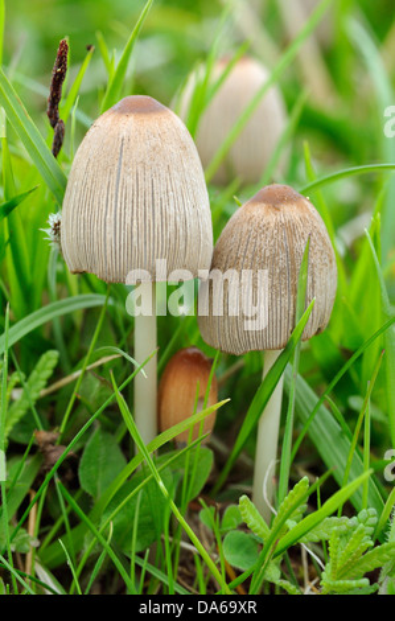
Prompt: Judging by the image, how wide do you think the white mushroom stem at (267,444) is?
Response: 0.4 cm

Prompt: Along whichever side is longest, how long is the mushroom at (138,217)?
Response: 6.4 cm

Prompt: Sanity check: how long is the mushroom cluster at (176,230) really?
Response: 8.2 cm

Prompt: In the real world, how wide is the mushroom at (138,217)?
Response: 2.7 cm

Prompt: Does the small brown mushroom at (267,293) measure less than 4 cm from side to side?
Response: yes

